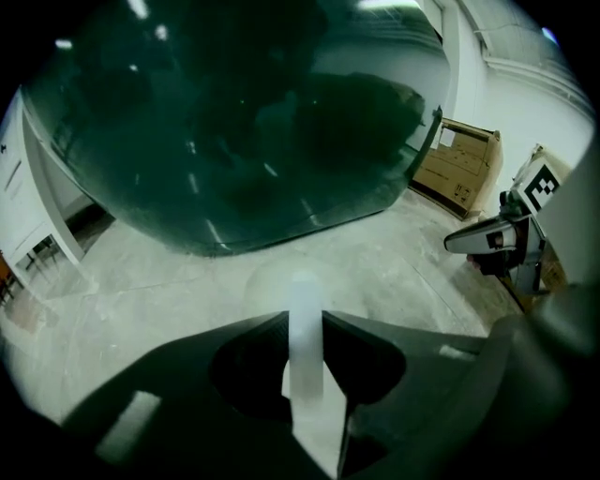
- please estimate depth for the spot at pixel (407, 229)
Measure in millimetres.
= 394
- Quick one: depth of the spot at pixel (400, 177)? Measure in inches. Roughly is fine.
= 12
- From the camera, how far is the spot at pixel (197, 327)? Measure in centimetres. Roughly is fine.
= 16
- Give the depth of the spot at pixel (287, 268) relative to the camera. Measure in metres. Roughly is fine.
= 0.25
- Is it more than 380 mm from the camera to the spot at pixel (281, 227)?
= No
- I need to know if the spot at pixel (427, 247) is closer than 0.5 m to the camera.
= Yes
